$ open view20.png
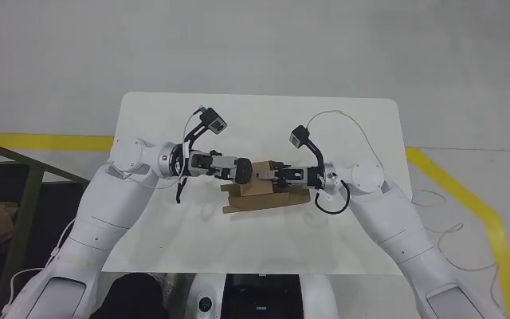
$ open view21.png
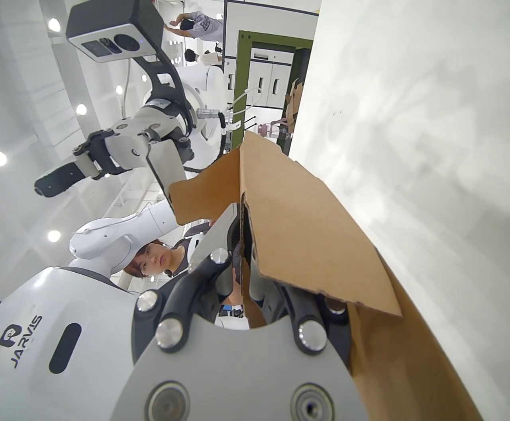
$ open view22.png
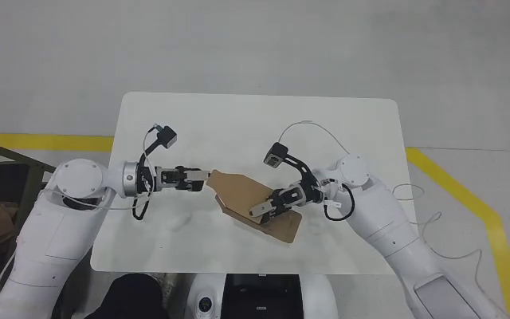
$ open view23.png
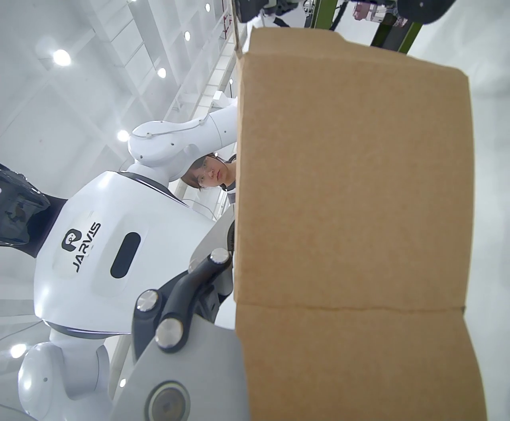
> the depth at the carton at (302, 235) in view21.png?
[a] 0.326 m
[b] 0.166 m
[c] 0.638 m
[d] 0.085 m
d
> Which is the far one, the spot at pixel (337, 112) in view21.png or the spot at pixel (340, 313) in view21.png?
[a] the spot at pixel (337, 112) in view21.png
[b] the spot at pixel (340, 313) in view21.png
a
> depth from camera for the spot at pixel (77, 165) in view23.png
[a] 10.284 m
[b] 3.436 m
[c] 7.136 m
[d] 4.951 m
b
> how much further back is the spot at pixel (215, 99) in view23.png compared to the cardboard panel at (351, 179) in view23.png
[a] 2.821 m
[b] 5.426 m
b
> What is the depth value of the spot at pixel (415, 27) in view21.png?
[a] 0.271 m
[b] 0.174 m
b
